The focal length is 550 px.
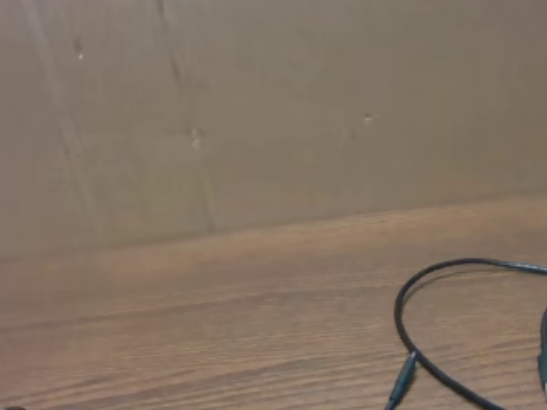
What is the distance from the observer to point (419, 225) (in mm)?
578

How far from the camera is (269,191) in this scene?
638mm

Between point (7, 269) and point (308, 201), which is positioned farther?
point (7, 269)

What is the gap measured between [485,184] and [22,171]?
0.534m

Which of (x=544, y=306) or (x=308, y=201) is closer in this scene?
(x=544, y=306)

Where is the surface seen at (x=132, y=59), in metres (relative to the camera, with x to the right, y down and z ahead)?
(-0.147, -0.152, 0.604)

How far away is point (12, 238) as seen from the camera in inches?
27.75

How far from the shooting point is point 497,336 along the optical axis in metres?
0.382

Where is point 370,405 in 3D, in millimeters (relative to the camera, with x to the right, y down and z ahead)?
(63, 131, 344)

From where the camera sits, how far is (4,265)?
694mm

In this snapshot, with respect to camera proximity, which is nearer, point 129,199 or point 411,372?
point 411,372

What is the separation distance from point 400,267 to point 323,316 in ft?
0.323

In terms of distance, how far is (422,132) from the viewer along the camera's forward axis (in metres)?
0.589

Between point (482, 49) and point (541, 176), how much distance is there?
156 millimetres

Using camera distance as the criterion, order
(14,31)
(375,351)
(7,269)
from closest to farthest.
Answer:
(375,351)
(14,31)
(7,269)

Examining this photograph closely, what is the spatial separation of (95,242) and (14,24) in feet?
0.835

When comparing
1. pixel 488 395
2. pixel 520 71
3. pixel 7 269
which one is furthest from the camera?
pixel 7 269

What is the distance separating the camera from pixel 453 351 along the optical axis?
37.7 centimetres

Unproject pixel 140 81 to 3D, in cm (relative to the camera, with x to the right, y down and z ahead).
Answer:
(-14.0, -13.1, 61.1)

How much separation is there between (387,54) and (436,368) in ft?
1.104

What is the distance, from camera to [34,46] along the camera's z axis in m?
0.611

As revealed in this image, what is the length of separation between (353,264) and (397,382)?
189 millimetres

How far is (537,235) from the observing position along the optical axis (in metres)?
0.506
